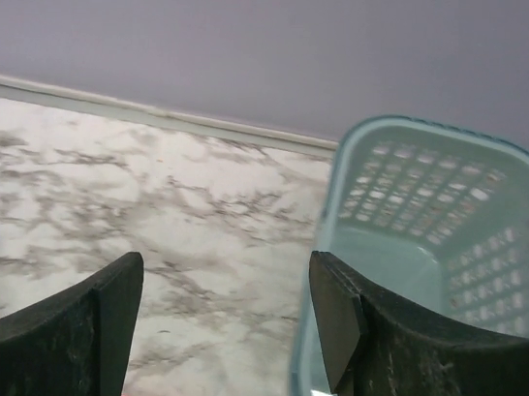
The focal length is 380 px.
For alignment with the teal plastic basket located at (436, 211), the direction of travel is right.
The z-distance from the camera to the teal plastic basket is 16.6 in.
